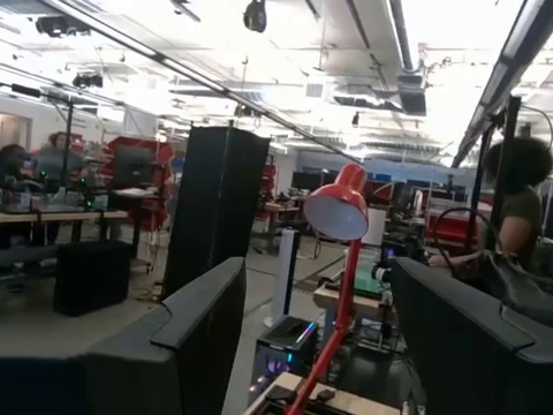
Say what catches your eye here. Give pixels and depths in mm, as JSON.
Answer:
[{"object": "workbench", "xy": [13, 213], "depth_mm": 2975}, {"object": "tall black cabinet", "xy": [212, 208], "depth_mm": 3259}]

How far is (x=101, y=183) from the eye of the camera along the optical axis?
4.06 metres

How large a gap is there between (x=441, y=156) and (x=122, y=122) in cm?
453.0

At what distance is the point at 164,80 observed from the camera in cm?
554.8

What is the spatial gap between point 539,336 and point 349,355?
276.3 centimetres

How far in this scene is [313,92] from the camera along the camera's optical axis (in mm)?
5457

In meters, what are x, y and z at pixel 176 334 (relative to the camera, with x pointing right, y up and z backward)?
(-0.017, -0.022, -0.064)

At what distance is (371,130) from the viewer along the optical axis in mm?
5549

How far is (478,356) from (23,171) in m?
4.32

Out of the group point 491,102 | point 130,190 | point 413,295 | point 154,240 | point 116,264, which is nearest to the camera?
point 413,295

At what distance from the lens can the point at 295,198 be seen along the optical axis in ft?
18.58

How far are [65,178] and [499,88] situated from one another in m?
3.98

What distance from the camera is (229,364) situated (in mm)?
88

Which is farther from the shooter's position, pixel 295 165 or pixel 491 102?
pixel 295 165

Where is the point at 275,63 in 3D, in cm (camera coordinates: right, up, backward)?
(-0.4, 195.6, -510.4)

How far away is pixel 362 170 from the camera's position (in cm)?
71.3

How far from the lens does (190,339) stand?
6.4 centimetres

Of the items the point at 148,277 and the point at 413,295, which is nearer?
the point at 413,295
